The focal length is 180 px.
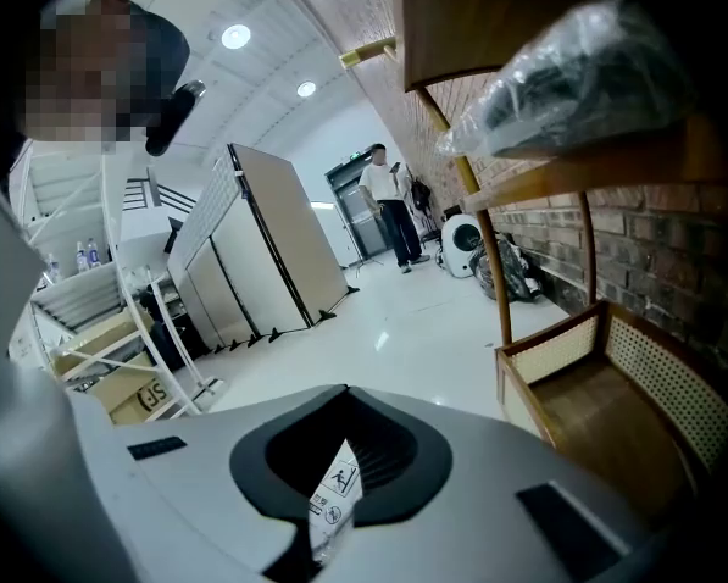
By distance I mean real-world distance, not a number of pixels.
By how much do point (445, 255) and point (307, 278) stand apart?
113.4 cm

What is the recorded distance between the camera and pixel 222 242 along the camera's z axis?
1533 mm

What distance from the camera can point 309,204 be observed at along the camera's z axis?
6.435 feet

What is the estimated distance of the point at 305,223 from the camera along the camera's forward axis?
5.861 feet

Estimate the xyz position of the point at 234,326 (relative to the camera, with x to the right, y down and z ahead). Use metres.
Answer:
(-1.585, 0.428, 1.938)

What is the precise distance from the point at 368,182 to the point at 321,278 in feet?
4.041

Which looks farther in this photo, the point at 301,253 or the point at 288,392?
the point at 301,253

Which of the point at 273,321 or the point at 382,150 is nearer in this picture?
the point at 273,321

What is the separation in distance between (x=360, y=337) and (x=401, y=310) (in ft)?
1.028

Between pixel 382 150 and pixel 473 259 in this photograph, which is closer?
pixel 473 259

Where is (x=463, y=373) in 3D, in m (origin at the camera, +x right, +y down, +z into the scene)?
(0.300, 0.242, 0.488)

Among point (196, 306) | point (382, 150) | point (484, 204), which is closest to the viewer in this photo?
point (484, 204)

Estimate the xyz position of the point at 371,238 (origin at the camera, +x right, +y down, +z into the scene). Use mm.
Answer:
(234, -1628, 5539)

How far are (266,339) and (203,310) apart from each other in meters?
1.445

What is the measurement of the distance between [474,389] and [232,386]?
132.6cm

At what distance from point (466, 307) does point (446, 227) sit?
61.6 centimetres

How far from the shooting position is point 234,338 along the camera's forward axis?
2.034 m

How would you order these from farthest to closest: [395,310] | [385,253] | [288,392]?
1. [385,253]
2. [395,310]
3. [288,392]

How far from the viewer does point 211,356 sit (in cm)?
209.2

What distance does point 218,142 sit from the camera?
3.767m

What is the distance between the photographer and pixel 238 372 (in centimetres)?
114.3

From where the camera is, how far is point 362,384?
0.617 meters

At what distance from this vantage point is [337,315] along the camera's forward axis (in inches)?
60.77
